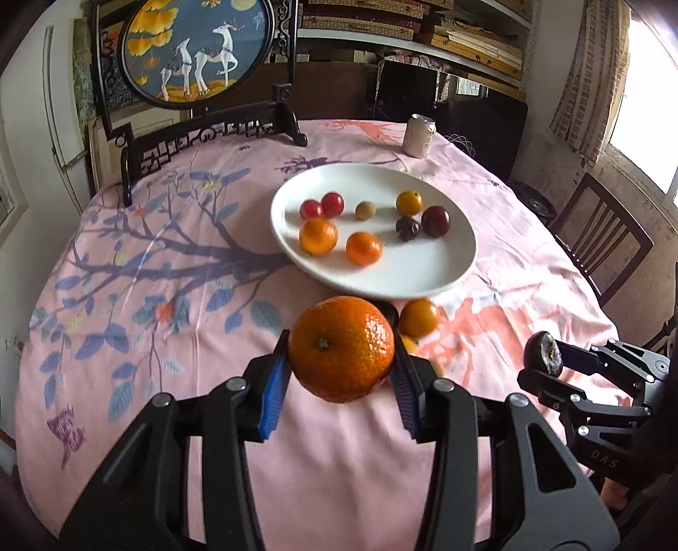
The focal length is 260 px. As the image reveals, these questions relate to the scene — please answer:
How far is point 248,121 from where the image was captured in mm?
464

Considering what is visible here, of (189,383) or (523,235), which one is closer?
(189,383)

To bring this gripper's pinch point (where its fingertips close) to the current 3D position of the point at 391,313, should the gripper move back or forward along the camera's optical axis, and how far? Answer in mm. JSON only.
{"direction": "forward", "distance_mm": 99}

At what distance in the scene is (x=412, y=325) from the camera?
22.0 cm

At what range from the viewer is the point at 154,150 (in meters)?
0.373

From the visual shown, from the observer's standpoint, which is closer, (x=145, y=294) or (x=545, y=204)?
(x=145, y=294)

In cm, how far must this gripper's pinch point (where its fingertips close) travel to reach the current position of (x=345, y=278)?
13.4

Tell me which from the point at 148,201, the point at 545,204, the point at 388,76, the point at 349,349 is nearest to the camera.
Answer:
the point at 349,349

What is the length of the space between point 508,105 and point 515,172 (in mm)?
464

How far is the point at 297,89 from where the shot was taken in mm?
958

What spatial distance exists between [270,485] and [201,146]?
0.608 m

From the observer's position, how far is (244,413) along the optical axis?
6.4 cm

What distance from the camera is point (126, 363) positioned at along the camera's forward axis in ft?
0.578

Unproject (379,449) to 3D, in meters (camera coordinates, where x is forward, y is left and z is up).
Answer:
(0.162, -0.031, -0.138)

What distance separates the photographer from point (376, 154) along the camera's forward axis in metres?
0.492

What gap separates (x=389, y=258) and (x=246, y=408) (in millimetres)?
246

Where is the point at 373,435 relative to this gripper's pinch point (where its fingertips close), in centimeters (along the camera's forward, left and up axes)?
(4.0, -2.7, -9.4)

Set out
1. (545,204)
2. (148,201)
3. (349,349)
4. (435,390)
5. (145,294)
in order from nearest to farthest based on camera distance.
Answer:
(435,390), (349,349), (145,294), (148,201), (545,204)

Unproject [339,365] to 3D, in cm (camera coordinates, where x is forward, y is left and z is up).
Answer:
(8.9, 0.0, -3.5)

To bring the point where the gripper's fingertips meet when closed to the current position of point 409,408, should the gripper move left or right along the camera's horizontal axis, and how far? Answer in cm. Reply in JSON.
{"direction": "right", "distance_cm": 2.3}

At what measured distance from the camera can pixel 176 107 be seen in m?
0.341

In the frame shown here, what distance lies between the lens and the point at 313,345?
0.305 ft

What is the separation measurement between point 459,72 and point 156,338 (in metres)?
1.631

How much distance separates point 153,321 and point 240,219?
17.1cm

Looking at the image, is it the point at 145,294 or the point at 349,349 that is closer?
the point at 349,349

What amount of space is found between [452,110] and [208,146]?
1.169m

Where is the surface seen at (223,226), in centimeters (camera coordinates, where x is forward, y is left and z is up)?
(31.0, 14.8, 5.5)
